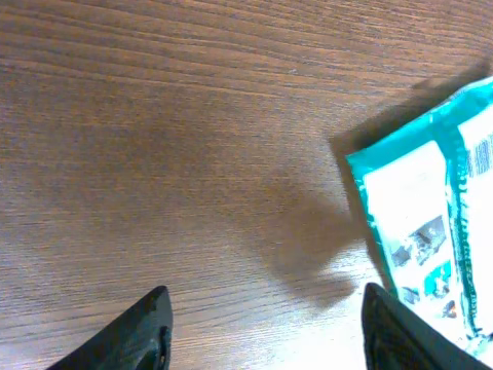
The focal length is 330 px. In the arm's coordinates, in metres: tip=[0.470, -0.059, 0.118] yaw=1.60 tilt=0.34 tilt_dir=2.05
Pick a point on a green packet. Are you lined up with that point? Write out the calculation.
Green packet: at (433, 174)
Spot straight below the gripper: (207, 178)
Error right in the image ≈ 0.161 m
Error up in the image ≈ -0.004 m
Image right, in the arm's axes = (cos(yaw), sin(yaw)) = (cos(1.60), sin(1.60)) = (-0.029, 1.000)
Image up, in the arm's axes = (-sin(yaw), cos(yaw)) = (-1.000, -0.029)
Move = error right * image right + error up * image up = 0.161 * (-0.029, 1.000) + (-0.004) * (-1.000, -0.029) = (-0.001, 0.161) m
New position = tip + move = (0.470, -0.059) + (-0.001, 0.161) = (0.469, 0.102) m
Distance to move = sqrt((-0.001)^2 + 0.161^2) = 0.161 m
Lined up (within 0.02 m)? 0.161 >= 0.02, so no
